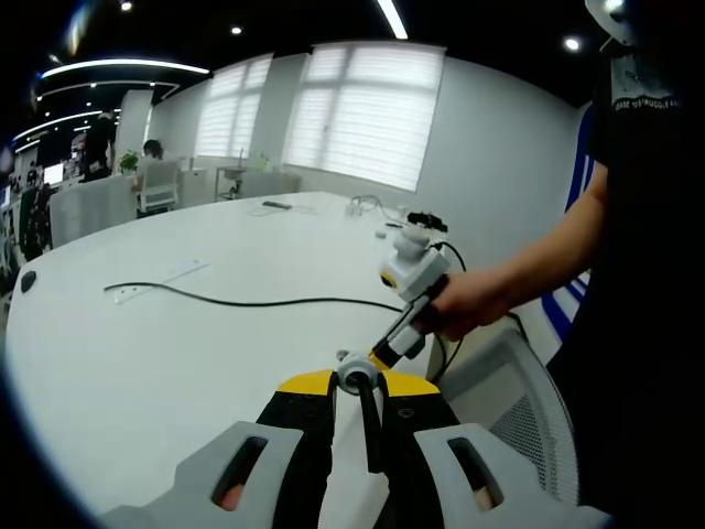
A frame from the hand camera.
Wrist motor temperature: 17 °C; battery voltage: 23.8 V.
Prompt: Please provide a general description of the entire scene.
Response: The view shows a bright office with a large white table, windows covered by pale blinds and a dark ceiling with lights. A person in dark clothing stands at the right, holding a white, black and yellow device, while the gripper's yellow-tipped jaws appear in the foreground. Other people and desks are visible in the background on the left.

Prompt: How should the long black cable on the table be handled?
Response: Gently, without pulling or kinking it

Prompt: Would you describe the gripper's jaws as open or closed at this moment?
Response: Nearly closed

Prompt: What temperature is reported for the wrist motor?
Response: The wrist motor temperature is reported as 17 °C.

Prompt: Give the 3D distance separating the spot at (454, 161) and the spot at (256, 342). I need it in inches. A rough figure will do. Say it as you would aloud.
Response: ninety-three inches

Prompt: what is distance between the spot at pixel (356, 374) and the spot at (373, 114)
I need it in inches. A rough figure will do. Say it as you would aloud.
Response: one hundred eight inches

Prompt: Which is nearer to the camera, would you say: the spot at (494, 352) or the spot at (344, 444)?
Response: the spot at (344, 444)

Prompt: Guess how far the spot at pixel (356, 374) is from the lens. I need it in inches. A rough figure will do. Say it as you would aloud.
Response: five inches

